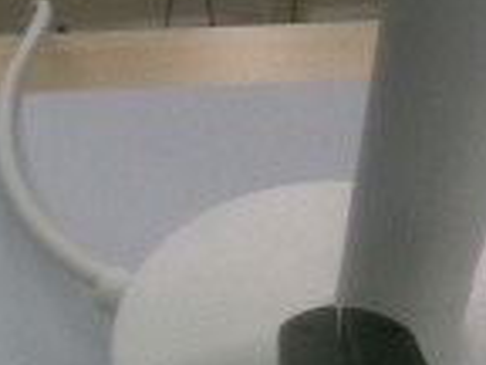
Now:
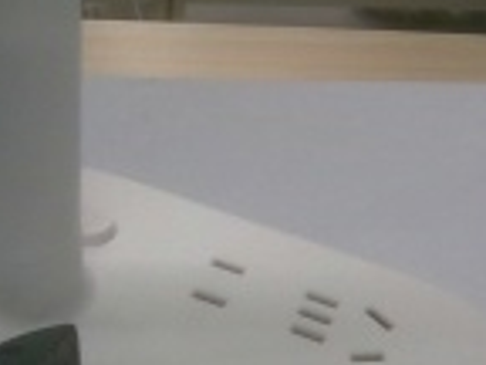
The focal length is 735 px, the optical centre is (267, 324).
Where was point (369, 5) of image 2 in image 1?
out of view
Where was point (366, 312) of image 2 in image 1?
out of view
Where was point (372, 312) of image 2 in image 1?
out of view
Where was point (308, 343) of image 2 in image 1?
out of view
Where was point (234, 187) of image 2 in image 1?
out of view
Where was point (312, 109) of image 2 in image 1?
out of view
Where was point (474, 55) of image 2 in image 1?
out of view
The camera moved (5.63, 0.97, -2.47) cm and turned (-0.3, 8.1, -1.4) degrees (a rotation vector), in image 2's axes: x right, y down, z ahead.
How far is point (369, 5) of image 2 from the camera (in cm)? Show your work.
In image 1: out of view, so can't triangulate
Depth by eye ≈ 147.8 cm
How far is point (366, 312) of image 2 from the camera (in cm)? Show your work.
In image 1: out of view, so can't triangulate
Depth by eye ≈ 17.6 cm
